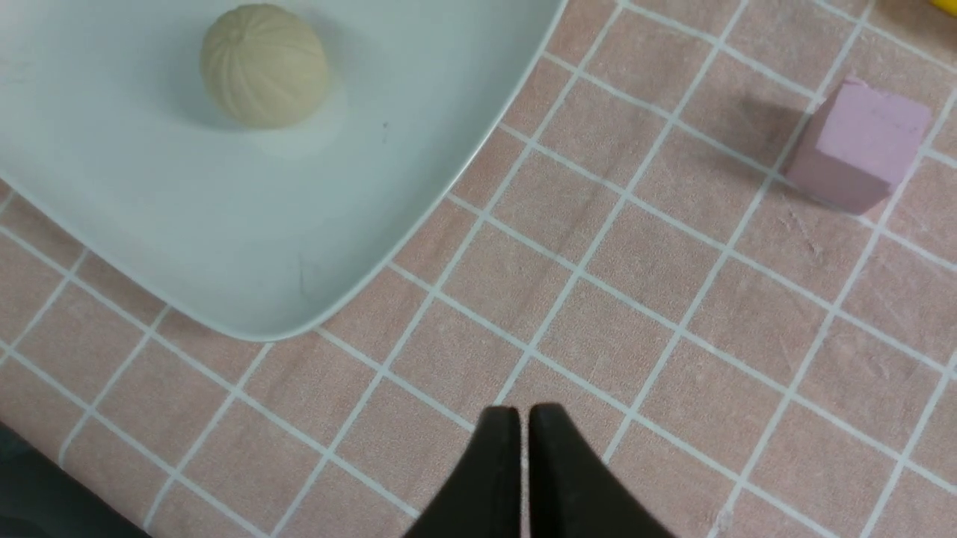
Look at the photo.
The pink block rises 3.5 cm from the table.
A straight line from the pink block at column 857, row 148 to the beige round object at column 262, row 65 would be 23.3 cm long.
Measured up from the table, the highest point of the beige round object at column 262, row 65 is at 4.3 cm.
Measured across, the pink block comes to 4.0 cm.
